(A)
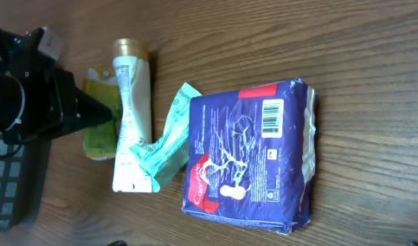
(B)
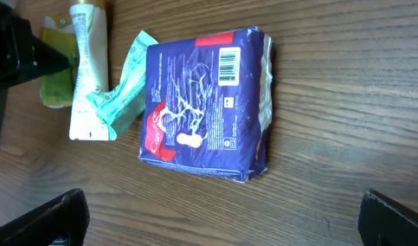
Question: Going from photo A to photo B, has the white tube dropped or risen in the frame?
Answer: risen

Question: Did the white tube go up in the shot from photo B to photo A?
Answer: no

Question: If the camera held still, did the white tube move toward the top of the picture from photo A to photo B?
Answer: yes

